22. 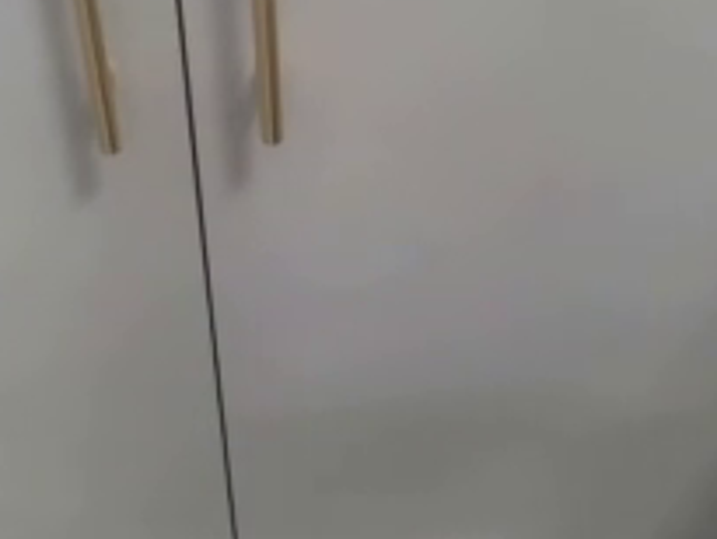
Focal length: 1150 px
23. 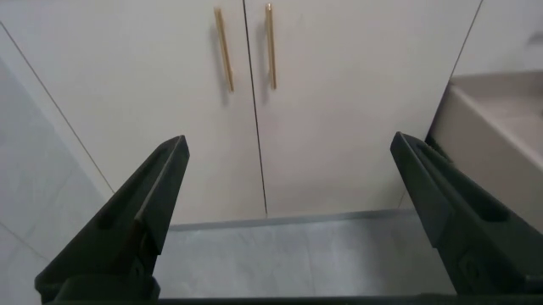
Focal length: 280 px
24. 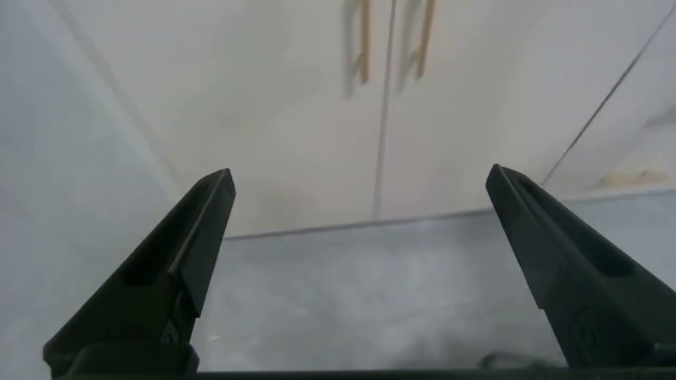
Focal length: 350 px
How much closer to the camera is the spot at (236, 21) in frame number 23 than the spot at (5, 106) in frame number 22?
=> 3.7 inches
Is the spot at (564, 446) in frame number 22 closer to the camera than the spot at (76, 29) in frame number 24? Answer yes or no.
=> no
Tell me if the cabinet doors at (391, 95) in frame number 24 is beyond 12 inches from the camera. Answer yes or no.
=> yes
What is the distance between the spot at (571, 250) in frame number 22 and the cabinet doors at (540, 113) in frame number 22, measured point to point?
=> 4.0 inches
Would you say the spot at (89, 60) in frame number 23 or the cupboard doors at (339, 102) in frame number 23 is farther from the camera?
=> the cupboard doors at (339, 102) in frame number 23
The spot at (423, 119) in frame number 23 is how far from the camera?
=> 25.0 inches
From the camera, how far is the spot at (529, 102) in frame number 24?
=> 24.6 inches
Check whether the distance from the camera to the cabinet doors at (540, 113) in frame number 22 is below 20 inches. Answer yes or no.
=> no
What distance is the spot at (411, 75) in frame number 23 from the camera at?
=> 21.9 inches
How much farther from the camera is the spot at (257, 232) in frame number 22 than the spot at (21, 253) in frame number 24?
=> 10.7 inches
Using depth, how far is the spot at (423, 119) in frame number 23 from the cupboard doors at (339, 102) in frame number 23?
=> 8.4 inches
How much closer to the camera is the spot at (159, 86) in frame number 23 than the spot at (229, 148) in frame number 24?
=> 3.3 inches
